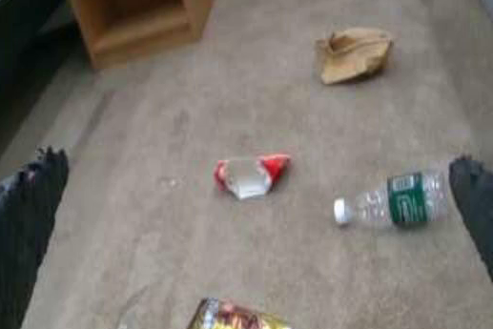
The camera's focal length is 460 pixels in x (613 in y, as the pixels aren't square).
What is the longest measurement of the brown paper bag at (352, 55)? In meters, please. Reply in plain English.

0.178 m, roughly.

The brown paper bag at (352, 55) or the green-labelled bottle at (396, 198), farther from camera? Reply in plain English.

I think the brown paper bag.

Find the distance between the red-and-white packet at (252, 174) and the camera. In meters, please. Reply in plain English.

Depth: 0.945 m.

